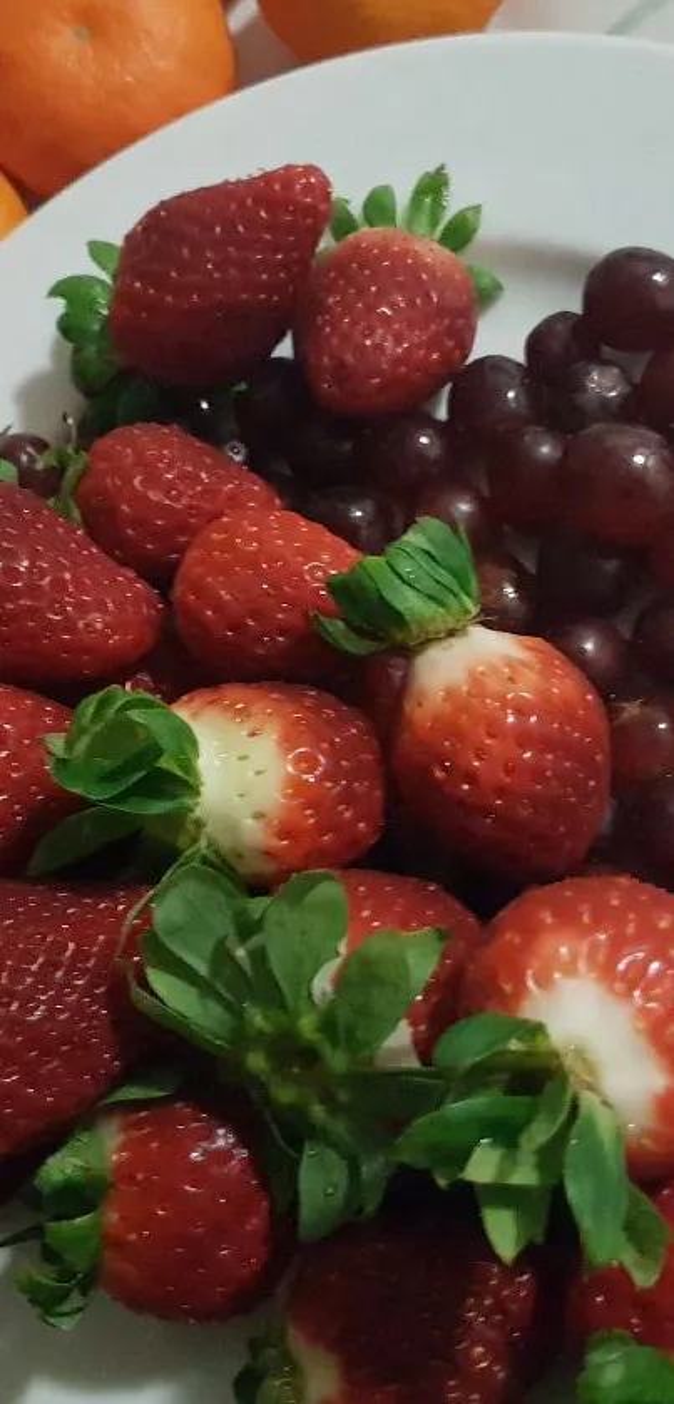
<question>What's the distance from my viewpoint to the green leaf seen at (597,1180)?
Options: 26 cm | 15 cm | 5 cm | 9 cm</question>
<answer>26 cm</answer>
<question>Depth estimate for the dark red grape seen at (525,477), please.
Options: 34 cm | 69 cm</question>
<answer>34 cm</answer>
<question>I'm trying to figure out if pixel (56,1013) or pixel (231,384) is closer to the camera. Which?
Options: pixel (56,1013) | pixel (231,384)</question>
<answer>pixel (56,1013)</answer>
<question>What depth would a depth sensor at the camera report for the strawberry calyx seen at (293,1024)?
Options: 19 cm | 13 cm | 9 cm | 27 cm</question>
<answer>27 cm</answer>
